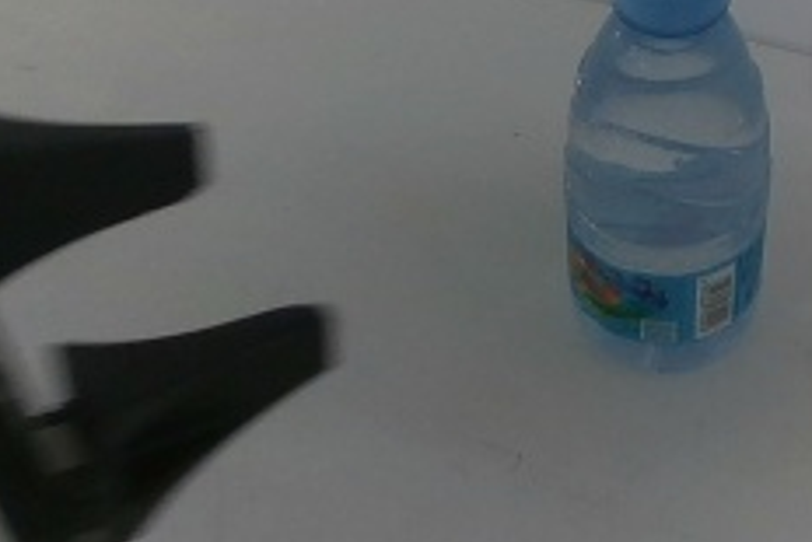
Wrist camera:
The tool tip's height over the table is 342 millimetres.
